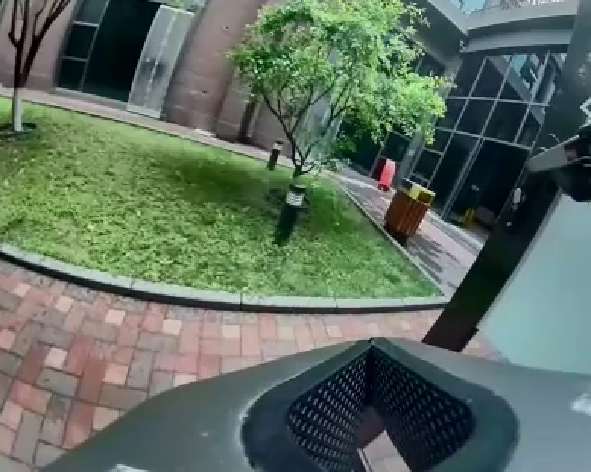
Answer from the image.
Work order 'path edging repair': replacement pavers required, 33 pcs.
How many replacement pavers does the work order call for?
The work order calls for 33 replacement pavers.

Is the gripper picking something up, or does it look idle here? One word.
Idle

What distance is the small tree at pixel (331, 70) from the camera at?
about 5.7 feet

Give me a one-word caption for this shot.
Courtyard

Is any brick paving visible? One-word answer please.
Yes

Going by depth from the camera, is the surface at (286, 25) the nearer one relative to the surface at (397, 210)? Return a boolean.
true

